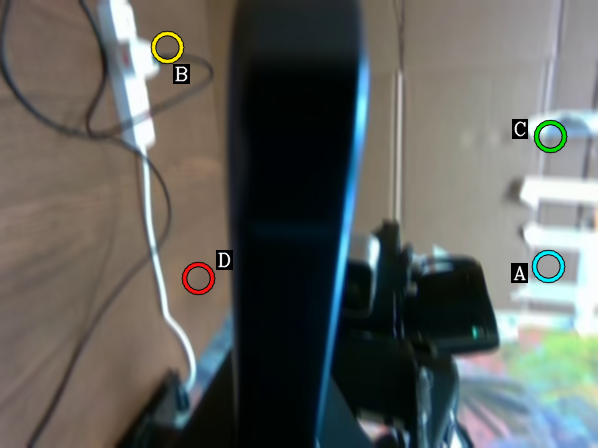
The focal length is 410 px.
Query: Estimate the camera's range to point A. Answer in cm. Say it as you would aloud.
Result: One hundred one centimetres
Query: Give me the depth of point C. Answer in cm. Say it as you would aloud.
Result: Ninety-three centimetres
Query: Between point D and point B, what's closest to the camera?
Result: Point B
